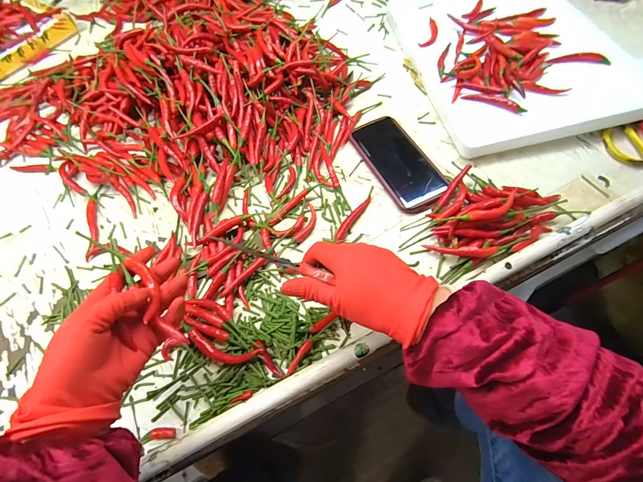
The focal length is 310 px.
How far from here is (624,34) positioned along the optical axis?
2.199ft

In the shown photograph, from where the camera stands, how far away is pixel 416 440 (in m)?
0.950

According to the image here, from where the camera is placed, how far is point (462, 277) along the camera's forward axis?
38.9 cm

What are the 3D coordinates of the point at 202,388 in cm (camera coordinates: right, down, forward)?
(-13.0, 16.1, 34.3)

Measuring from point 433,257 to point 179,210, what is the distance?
0.351 m

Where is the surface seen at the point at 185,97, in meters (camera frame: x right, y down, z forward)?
(-0.213, -0.225, 0.492)

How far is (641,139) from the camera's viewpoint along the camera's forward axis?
0.476 metres

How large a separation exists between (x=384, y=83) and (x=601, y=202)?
1.260ft

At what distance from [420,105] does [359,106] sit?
0.104m

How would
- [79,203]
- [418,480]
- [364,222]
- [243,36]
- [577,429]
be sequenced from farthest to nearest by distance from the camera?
[418,480]
[243,36]
[79,203]
[364,222]
[577,429]

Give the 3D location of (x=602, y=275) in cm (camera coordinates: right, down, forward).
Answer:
(98.9, 12.1, 110.7)

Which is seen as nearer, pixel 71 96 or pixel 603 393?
pixel 603 393

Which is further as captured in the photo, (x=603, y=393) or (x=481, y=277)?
(x=481, y=277)

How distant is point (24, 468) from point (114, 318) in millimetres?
103

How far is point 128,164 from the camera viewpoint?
507 mm

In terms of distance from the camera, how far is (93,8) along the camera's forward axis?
80.2cm

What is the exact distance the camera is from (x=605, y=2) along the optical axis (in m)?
0.704

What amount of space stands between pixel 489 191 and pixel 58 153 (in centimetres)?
69.0

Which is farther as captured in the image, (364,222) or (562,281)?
(562,281)

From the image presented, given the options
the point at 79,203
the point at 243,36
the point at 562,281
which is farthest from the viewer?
the point at 562,281

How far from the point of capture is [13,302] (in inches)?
16.17

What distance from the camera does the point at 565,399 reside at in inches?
8.81

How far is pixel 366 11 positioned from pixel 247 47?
344 millimetres
